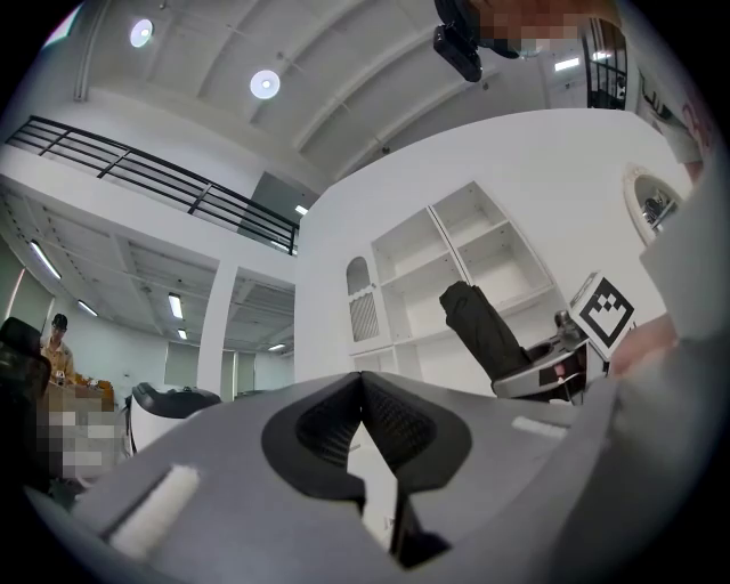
range the surface at (364, 130) to the surface at (261, 335) - 6.41 meters
camera distance the surface at (325, 353) minus the umbrella at (485, 327) - 1.26 meters
distance camera to the surface at (392, 299) - 0.96 meters
the surface at (261, 335) camera depth - 4.43 meters
